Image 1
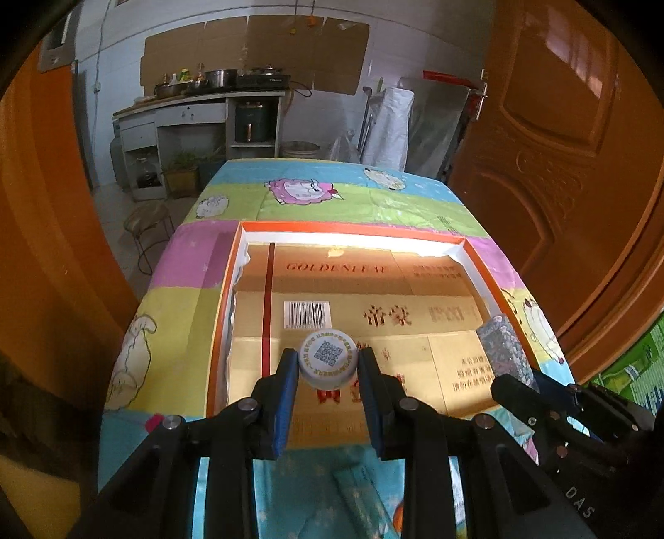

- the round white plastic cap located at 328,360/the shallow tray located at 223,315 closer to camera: the round white plastic cap
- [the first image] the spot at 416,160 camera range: 55.3 inches
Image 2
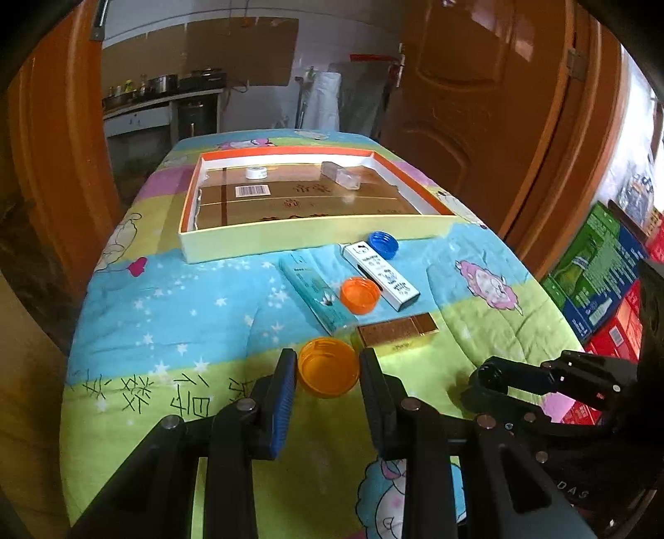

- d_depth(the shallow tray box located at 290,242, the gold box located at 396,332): 2.3 inches
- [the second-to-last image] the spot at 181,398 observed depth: 6.4 inches
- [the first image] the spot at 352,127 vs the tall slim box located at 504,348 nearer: the tall slim box located at 504,348
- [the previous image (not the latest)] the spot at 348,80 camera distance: 57.1 inches
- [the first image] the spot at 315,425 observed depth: 6.6 inches
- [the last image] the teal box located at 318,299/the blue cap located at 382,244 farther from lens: the blue cap
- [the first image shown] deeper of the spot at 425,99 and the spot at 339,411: the spot at 425,99
